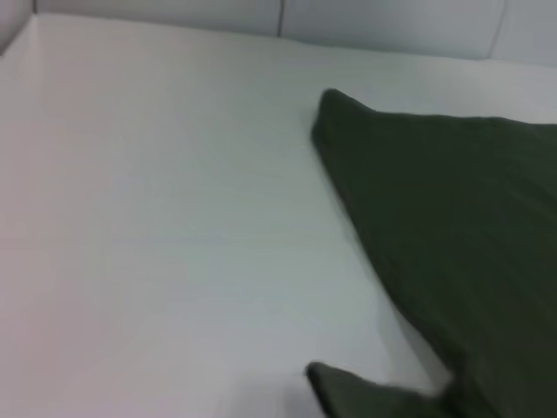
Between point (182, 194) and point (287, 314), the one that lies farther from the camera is point (182, 194).
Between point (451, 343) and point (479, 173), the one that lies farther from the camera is point (479, 173).
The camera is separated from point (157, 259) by 35 cm.
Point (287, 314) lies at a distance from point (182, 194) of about 15 cm.
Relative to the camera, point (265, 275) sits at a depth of 35 cm.
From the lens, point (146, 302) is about 31 cm away.
